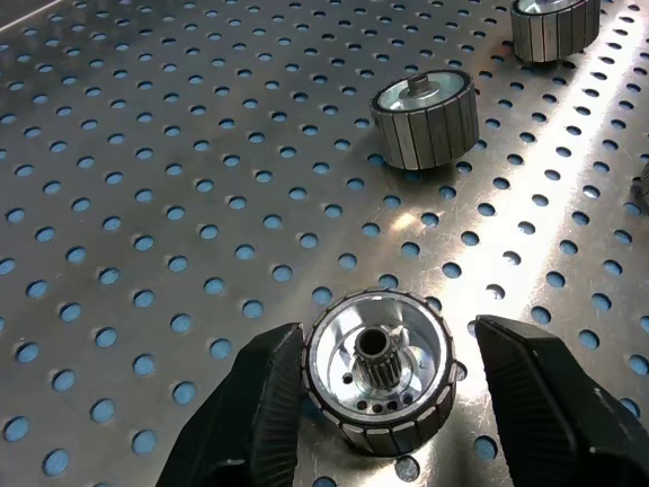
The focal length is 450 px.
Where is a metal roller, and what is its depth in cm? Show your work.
Location: (552, 28)
Opposite edges: (513, 31), (597, 31)
Size in the image = 597 − 513 = 84 px
Actual size ≈ 3.8 cm
Depth = focal length × actual size ÷ size in the image = 450 × 3.8 ÷ 84 = 20.4 cm
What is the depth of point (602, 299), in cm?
14.5
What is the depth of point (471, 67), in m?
0.218
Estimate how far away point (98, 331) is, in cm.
14.2
